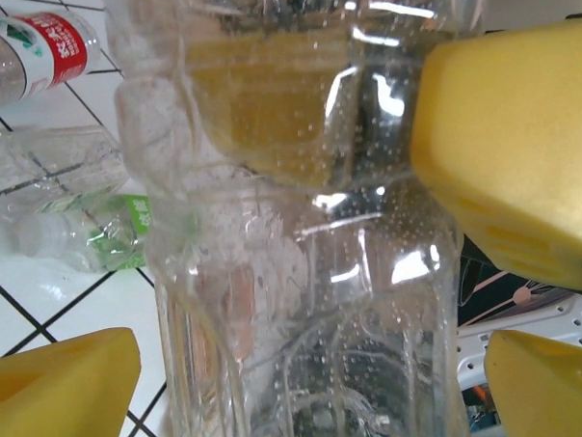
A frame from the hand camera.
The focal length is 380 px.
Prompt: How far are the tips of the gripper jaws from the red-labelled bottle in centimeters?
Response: ~37.7 centimeters

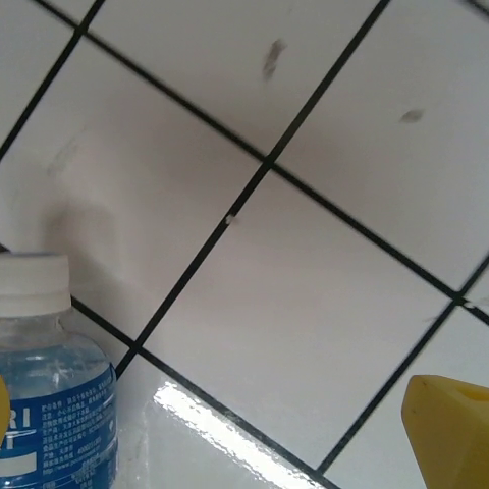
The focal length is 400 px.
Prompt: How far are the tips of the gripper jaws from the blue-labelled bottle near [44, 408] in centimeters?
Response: ~6.1 centimeters

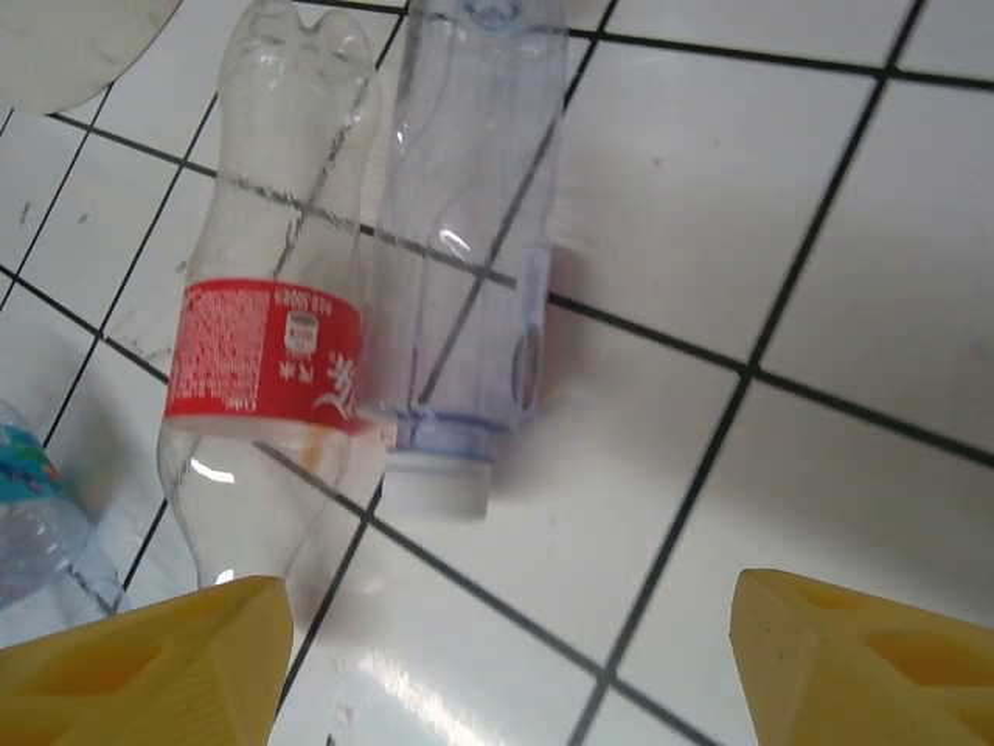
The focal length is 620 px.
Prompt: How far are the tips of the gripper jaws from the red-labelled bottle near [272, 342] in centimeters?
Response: ~13.1 centimeters

